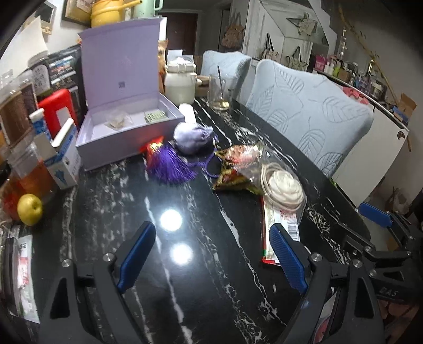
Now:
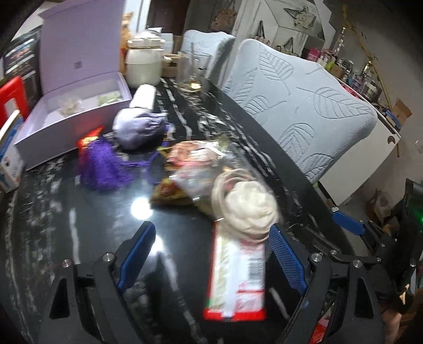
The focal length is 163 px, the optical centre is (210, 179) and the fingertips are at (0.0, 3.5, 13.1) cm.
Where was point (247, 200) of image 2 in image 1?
[282, 182]
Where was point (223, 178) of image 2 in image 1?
[264, 168]
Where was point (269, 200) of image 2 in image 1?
[296, 183]
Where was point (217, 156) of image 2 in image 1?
[259, 155]
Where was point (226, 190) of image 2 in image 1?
[267, 176]
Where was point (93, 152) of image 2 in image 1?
[162, 154]
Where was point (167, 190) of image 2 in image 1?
[228, 178]
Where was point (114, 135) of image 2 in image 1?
[175, 142]
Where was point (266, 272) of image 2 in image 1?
[299, 233]
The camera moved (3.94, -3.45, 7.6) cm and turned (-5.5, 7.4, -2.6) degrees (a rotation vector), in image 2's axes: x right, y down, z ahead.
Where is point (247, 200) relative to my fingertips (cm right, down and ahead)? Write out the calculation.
In image 1: (282, 182)
Lens distortion: small
Corrected for the turn = (282, 182) rotated by (5.5, -7.4, 2.6) degrees = (258, 169)
Shift in y = 169 - 200 = -31 px
Pixels from centre = 169 - 179 = -10 px
Depth = (focal length × move down - pixels from centre × move ahead) / shift = (163 × (-3.45) - (-10) × 7.6) / (-31) = (-562.35 - (-76)) / (-31) = -486.35 / (-31) = 15.7 cm
Right of the camera = (x - centre x) × depth / focal length = (247 - 210) × 15.7 / 163 = 3.6 cm
Down from the camera = (y - centre y) × depth / focal length = (200 - 179) × 15.7 / 163 = 2.0 cm
From the fingertips = (right, down, depth) - fingertips = (3.6, 2.0, 15.7) - (0.0, 3.5, 13.1) = (3.6, -1.5, 2.6) cm
Between the fingers? no
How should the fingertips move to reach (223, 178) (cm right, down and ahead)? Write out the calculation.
In image 1: (264, 168)
Lens distortion: small
Corrected for the turn = (264, 168) rotated by (5.5, -7.4, 2.6) degrees = (243, 155)
Shift in y = 155 - 178 = -23 px
Pixels from centre = 155 - 179 = -24 px
Depth = (focal length × move down - pixels from centre × move ahead) / shift = (163 × (-3.45) - (-24) × 7.6) / (-23) = (-562.35 - (-182.4)) / (-23) = -379.95 / (-23) = 16.5 cm
Right of the camera = (x - centre x) × depth / focal length = (223 - 210) × 16.5 / 163 = 1.3 cm
Down from the camera = (y - centre y) × depth / focal length = (178 - 179) × 16.5 / 163 = -0.1 cm
From the fingertips = (right, down, depth) - fingertips = (1.3, -0.1, 16.5) - (0.0, 3.5, 13.1) = (1.3, -3.6, 3.4) cm
Between the fingers? no
